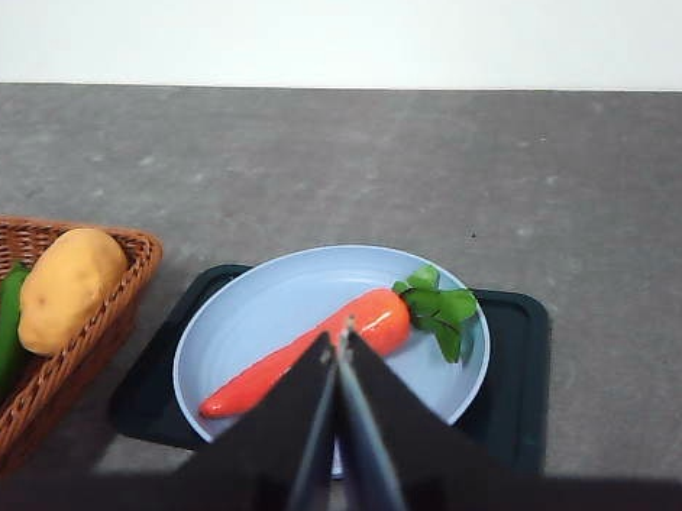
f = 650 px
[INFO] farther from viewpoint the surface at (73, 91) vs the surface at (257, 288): The surface at (73, 91).
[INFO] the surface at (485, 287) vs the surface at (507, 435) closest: The surface at (507, 435).
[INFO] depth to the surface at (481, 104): 29 inches.
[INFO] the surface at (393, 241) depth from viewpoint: 21 inches.
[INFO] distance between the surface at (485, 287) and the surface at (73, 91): 27 inches.
